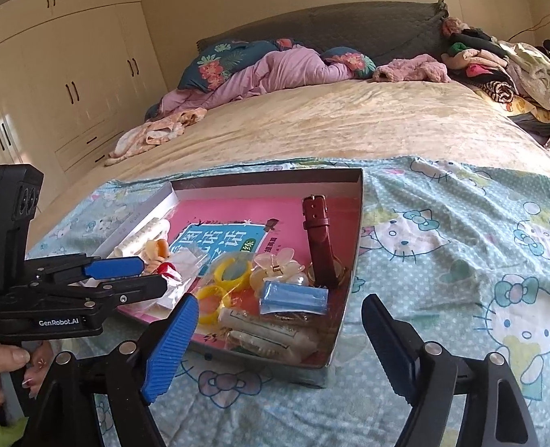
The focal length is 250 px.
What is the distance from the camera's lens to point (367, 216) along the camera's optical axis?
25.4cm

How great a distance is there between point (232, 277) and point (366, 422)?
15.4 centimetres

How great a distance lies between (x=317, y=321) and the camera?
145 mm

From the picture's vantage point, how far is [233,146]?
1.816 ft

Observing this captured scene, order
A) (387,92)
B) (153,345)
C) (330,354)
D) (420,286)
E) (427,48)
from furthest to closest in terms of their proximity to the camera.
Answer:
(427,48)
(387,92)
(420,286)
(330,354)
(153,345)

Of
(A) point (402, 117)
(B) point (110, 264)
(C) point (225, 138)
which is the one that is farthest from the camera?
(C) point (225, 138)

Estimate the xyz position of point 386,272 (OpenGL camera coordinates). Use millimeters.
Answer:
(92, -40, -188)

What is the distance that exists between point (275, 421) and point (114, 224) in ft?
1.36

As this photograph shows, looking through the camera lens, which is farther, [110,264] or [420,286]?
[110,264]

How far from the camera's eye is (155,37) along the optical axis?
79.45 inches

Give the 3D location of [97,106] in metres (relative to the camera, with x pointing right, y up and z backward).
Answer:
(-1.695, 1.132, -1.719)

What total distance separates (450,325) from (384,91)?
3.126ft

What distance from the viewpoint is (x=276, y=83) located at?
1.26 meters

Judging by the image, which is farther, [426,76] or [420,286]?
[426,76]

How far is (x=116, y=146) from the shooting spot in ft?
3.15

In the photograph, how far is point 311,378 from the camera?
12.0 centimetres

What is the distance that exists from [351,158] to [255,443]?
385mm

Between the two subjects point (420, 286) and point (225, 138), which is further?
point (225, 138)

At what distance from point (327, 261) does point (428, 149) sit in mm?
340

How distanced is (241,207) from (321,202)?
6.86 inches

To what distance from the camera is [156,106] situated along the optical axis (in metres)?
1.28

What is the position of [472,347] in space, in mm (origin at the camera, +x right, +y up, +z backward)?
(130, -80, -109)

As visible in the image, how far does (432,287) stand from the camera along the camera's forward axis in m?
0.16
